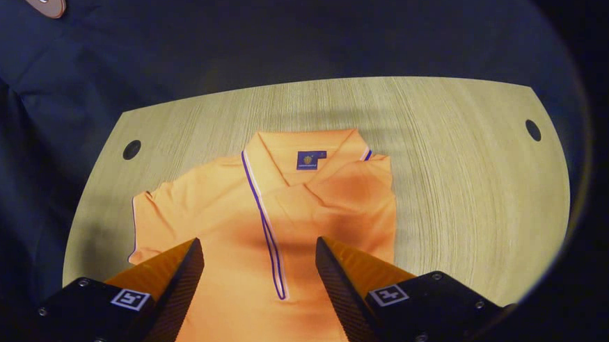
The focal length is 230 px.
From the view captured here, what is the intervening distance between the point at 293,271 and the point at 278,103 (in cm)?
30.2

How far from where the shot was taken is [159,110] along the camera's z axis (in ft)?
1.389

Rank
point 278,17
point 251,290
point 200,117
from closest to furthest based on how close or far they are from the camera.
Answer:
point 251,290 → point 278,17 → point 200,117

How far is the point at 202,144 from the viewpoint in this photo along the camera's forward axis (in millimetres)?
352

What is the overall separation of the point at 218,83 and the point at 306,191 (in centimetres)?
30.2

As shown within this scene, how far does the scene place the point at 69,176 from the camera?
1.590 ft

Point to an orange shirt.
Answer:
(265, 256)

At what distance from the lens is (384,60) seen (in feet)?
1.076

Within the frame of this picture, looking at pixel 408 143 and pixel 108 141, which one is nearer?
pixel 408 143

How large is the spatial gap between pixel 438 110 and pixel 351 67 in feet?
0.576

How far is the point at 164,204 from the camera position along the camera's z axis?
0.297m

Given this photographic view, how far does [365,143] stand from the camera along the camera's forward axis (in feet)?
0.980

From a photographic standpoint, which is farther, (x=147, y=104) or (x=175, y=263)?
(x=147, y=104)

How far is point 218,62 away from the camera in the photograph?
32.6cm

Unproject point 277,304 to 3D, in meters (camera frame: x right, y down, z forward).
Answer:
(-0.019, 0.166, 0.204)

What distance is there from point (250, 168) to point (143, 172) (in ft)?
0.734

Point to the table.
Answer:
(467, 201)

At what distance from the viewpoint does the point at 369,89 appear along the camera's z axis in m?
0.363

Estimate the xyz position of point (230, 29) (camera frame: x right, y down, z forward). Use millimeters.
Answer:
(-98, -241, 258)
